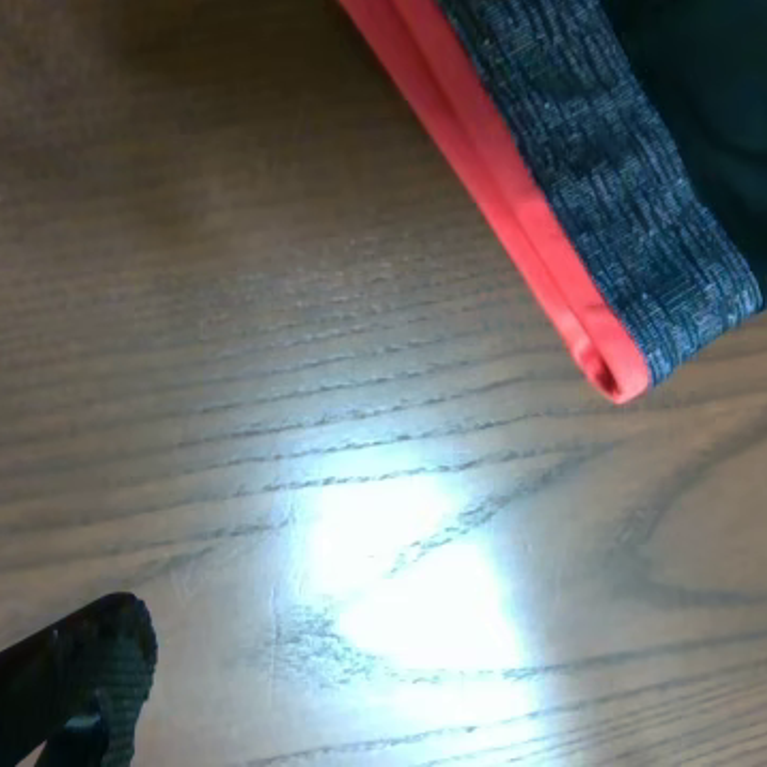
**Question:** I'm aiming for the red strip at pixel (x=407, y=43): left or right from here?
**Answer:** left

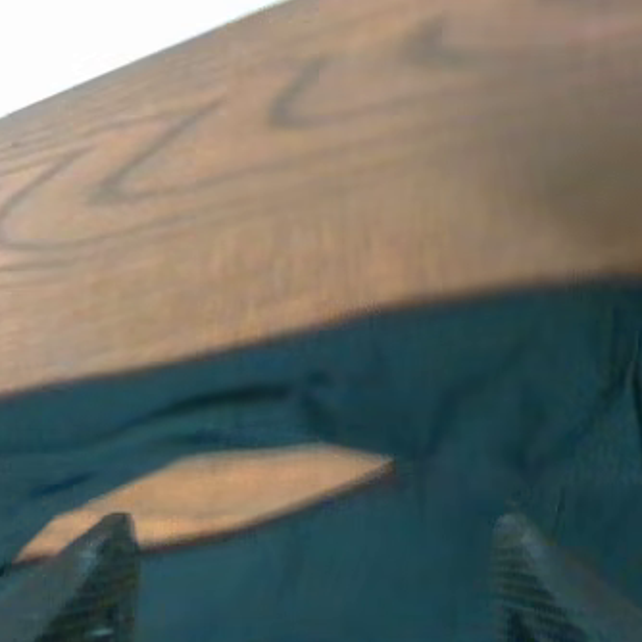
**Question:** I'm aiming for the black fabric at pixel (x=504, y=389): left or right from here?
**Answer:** right

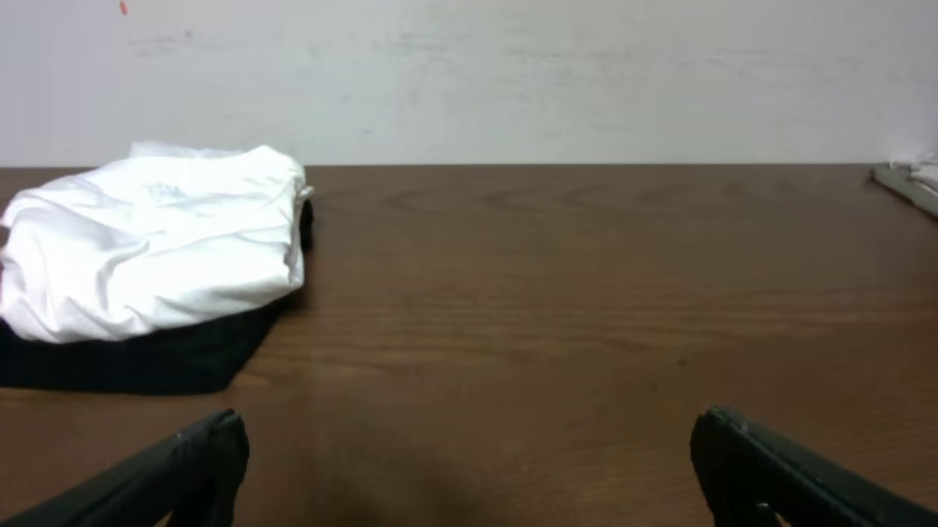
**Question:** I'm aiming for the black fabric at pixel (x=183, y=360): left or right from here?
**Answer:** left

